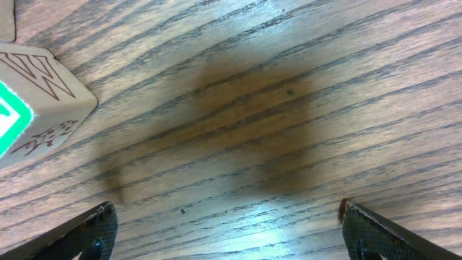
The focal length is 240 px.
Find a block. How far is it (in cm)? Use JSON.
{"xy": [48, 102], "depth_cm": 7.3}
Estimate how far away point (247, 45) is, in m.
0.09
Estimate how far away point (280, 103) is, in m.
0.09
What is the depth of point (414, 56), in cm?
8.4
